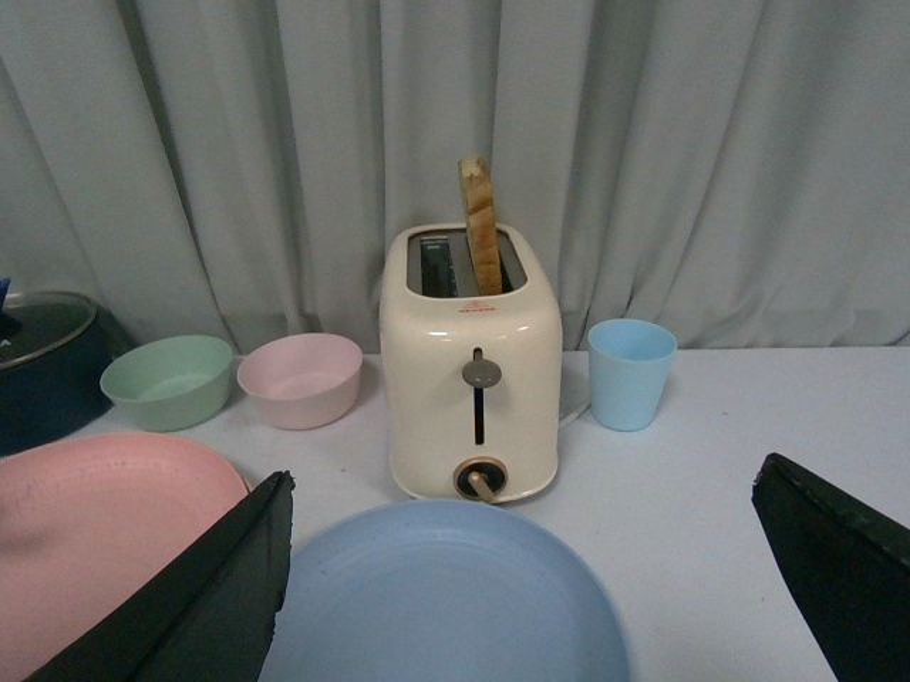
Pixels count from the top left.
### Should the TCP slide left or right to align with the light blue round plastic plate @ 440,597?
Left, as far as I can tell.

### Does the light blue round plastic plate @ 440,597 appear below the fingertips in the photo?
Yes.

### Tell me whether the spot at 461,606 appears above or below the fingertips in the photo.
The spot at 461,606 appears below the fingertips in the photo.

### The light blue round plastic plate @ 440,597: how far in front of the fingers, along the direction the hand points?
164 mm or so.

